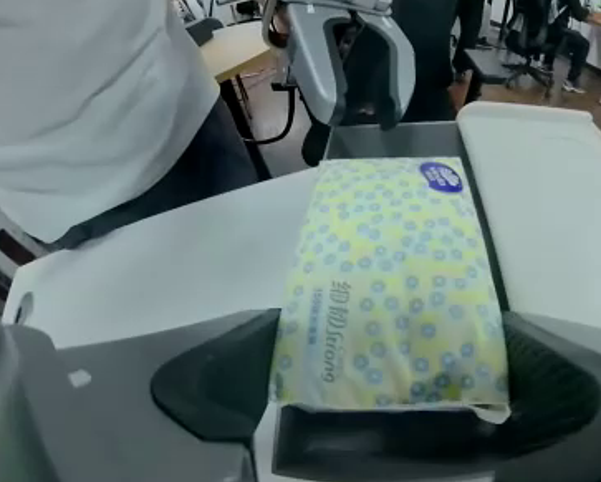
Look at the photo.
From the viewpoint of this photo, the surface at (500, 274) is 10.1 cm away.
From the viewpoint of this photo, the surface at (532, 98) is 115.0 cm away.
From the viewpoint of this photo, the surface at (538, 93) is 115.2 cm away.
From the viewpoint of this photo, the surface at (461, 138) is 16.7 cm away.
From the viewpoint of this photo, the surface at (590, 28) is 77.3 cm away.
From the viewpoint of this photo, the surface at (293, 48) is 14.0 cm away.
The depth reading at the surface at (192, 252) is 26.5 cm.
